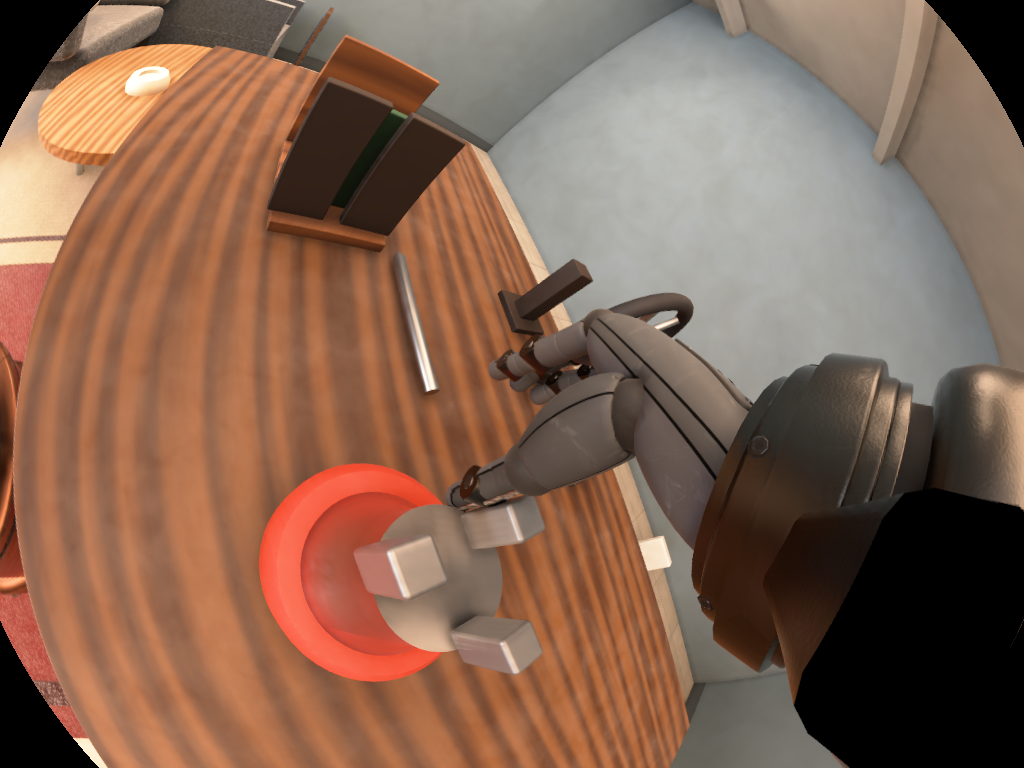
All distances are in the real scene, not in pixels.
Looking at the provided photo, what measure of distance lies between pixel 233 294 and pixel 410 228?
0.267 m

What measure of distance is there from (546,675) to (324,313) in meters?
0.426

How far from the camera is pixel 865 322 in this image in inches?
51.66

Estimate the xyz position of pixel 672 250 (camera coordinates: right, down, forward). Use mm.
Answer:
(1192, -992, 2200)

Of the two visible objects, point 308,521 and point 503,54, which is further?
point 503,54

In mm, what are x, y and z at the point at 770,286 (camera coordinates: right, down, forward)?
(1736, -655, 1758)

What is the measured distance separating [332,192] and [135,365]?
23.6 centimetres

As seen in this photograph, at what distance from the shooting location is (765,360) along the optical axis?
1815 millimetres

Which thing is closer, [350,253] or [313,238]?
[313,238]

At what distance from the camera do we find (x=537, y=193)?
2.963 m

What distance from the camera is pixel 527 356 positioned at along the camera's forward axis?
148mm

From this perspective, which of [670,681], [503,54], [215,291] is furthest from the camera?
[503,54]

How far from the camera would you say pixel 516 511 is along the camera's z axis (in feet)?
0.377

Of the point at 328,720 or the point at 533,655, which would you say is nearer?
the point at 533,655

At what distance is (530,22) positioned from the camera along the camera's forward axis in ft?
6.110

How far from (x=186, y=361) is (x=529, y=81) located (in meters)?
3.979

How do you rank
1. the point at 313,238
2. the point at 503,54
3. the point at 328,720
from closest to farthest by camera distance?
the point at 328,720
the point at 313,238
the point at 503,54

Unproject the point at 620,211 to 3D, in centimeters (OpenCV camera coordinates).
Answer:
(88.8, -141.3, 244.3)

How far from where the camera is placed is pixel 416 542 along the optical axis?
8.4 cm

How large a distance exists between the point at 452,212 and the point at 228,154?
36.8 centimetres

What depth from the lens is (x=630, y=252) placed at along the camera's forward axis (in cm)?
241.8

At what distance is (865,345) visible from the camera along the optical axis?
1.324m

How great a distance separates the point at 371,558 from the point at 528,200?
3499 millimetres
